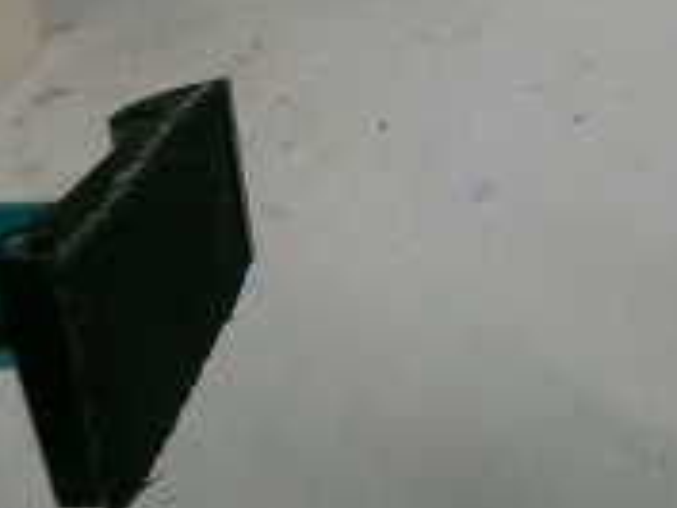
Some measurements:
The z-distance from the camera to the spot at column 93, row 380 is 8 centimetres.
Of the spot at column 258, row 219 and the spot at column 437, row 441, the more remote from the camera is the spot at column 258, row 219.
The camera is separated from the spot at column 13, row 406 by 15 centimetres.
